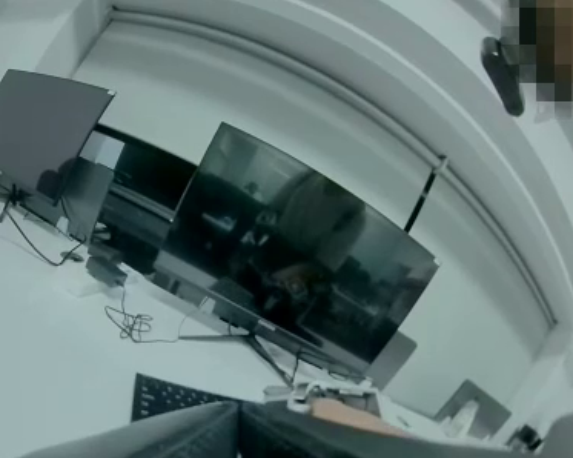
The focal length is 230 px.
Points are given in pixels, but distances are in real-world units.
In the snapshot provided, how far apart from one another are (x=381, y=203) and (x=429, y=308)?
560mm

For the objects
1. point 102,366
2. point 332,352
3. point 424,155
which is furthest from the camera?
point 424,155

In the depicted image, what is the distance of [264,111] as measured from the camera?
96.3 cm

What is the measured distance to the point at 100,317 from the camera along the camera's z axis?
12.77 inches

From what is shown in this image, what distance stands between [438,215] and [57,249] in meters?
1.480

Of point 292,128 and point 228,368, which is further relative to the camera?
point 292,128

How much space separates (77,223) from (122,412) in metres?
0.628

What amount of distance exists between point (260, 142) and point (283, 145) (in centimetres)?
48.9

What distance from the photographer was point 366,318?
538mm

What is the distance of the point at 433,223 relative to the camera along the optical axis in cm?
107.5

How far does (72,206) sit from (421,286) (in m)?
1.020

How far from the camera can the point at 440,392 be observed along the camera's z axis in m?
1.070

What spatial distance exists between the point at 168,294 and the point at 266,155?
1.504ft

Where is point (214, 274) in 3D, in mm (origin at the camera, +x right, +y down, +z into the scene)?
(-157, 97, 485)

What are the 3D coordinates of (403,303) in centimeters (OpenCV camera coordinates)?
(29.9, 17.2, 55.2)

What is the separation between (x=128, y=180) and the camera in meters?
0.906

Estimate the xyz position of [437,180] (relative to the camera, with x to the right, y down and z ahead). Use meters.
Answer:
(0.718, -0.254, 1.087)

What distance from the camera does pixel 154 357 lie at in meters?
0.319

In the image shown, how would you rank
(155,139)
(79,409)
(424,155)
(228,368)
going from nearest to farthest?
(79,409) < (228,368) < (155,139) < (424,155)

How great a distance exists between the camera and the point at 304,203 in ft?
1.696

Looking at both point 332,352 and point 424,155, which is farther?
point 424,155

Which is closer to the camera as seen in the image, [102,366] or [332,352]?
[102,366]

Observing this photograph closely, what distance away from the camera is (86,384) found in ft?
0.600
